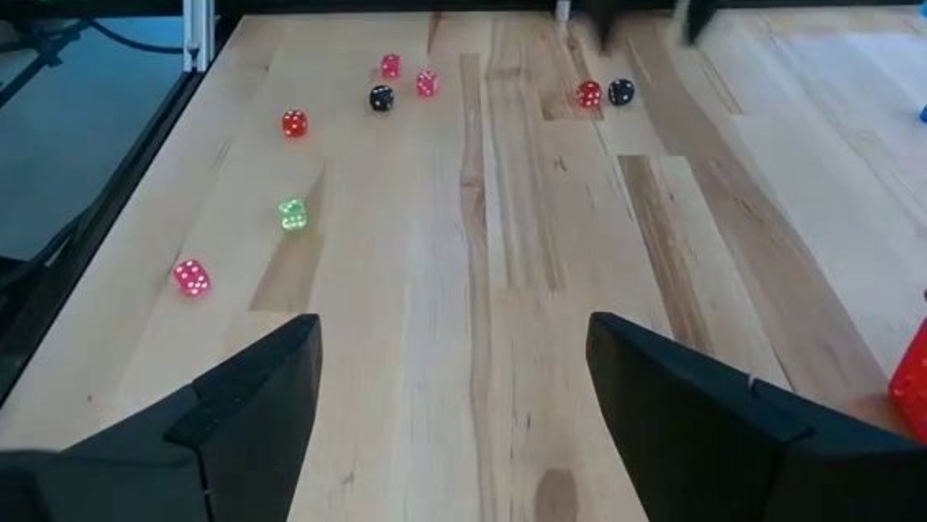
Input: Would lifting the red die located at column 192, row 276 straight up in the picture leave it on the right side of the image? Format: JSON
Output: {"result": "no"}
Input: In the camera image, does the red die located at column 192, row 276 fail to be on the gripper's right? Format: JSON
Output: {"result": "yes"}
